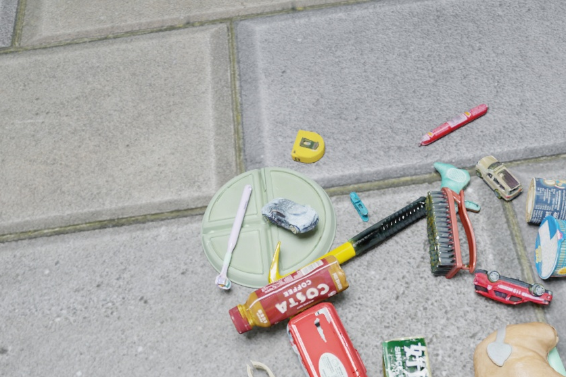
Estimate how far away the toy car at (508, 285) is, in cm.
94.5
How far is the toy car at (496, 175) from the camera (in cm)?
104.8
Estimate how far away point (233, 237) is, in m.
0.992
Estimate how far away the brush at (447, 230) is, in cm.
98.2
